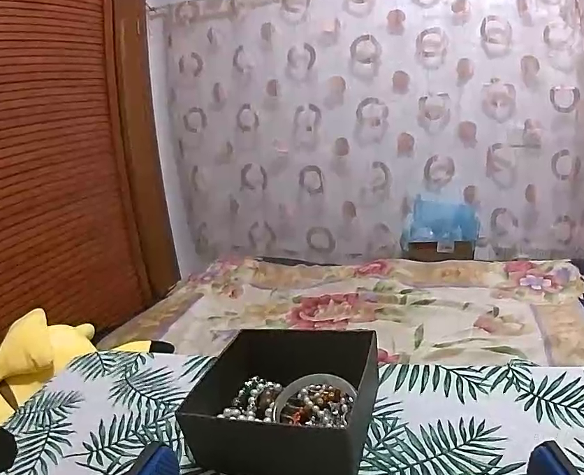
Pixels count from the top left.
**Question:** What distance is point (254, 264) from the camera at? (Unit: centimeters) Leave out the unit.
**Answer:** 162.8

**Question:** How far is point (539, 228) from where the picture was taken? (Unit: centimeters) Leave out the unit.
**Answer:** 187.8

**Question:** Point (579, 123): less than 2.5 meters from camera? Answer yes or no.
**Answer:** yes

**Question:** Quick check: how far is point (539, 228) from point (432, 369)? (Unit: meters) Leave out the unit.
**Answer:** 1.853

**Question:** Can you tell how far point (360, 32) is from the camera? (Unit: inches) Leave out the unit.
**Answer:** 77.6

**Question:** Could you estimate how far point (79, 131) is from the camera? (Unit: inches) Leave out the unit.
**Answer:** 47.9

